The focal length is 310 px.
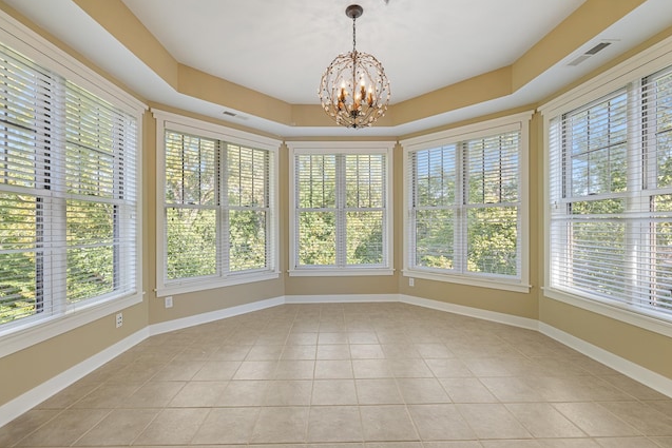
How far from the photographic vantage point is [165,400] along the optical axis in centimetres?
219

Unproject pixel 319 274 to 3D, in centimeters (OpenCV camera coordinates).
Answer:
(-26, 79, 485)

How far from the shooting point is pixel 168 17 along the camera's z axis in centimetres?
258

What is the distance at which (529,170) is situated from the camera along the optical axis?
3.68 metres

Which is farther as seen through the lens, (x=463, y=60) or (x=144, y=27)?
(x=463, y=60)

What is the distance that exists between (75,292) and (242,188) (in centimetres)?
227

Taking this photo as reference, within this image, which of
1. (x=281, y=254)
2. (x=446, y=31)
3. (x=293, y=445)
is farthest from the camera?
(x=281, y=254)

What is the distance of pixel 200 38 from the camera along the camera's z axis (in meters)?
2.88

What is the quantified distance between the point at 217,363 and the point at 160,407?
0.69 m

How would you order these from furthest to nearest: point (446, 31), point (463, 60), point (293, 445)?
point (463, 60) → point (446, 31) → point (293, 445)

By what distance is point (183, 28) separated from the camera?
2.73 m

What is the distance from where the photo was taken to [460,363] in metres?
2.75

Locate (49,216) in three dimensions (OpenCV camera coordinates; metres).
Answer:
(-2.17, -0.06, 2.34)

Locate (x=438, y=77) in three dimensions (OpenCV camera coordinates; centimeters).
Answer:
(122, -174, 367)

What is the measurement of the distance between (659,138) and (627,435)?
6.98ft

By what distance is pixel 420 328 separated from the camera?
12.0ft

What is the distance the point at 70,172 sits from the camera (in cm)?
255

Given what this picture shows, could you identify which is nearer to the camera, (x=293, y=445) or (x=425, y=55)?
(x=293, y=445)

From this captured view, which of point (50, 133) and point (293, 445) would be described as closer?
point (293, 445)

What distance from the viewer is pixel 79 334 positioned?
2561mm

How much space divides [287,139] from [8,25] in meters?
3.14

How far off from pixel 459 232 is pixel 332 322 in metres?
2.13

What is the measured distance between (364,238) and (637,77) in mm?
3456
